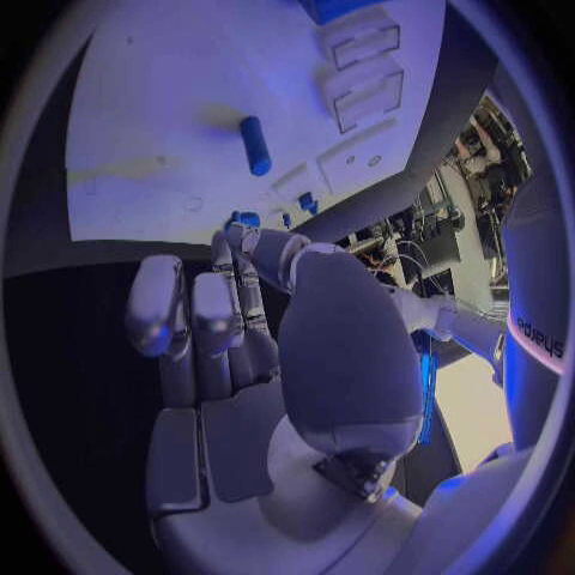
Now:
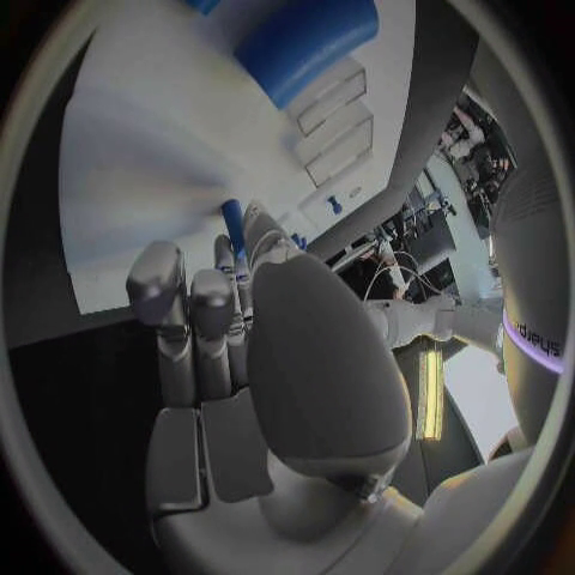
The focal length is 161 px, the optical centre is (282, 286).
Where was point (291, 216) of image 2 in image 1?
[308, 168]
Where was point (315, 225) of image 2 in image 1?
[330, 189]
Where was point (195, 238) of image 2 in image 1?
[207, 162]
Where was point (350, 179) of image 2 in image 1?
[372, 143]
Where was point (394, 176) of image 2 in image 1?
[413, 160]
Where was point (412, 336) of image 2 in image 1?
[415, 328]
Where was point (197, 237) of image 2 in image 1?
[209, 160]
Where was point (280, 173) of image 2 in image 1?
[307, 109]
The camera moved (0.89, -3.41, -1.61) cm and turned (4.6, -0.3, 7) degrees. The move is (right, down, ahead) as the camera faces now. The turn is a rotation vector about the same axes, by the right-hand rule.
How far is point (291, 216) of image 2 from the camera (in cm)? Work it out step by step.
In image 1: (308, 168)
Lens distortion: too large to triangulate
Estimated depth ≈ 21.0 cm
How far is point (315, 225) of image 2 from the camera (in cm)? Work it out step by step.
In image 1: (330, 189)
Lens distortion: too large to triangulate
Estimated depth ≈ 28.2 cm
